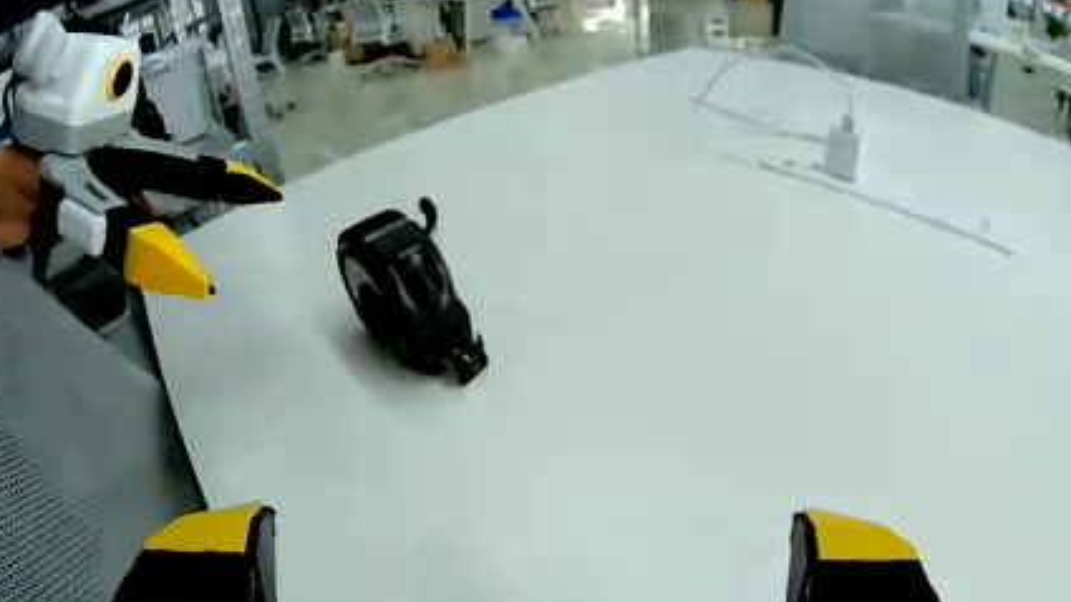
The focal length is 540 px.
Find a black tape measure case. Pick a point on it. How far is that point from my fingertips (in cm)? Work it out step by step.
Where the fingertips would meet: at (549, 493), depth ~ 12.5 cm
Black tape measure case: at (389, 263), depth ~ 29.8 cm
Forward = object depth - fingertip depth = 29.8 - 12.5 = 17.3 cm
Right of the fingertips ~ -8.7 cm
Down from the fingertips ~ -5.4 cm
Total distance = sqrt(forward**2 + right**2 + down**2) = sqrt(17.3**2 + (-8.7)**2 + (-5.4)**2) = 20.1 cm
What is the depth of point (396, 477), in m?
0.25
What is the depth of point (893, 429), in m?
0.23
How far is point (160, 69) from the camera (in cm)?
107.1
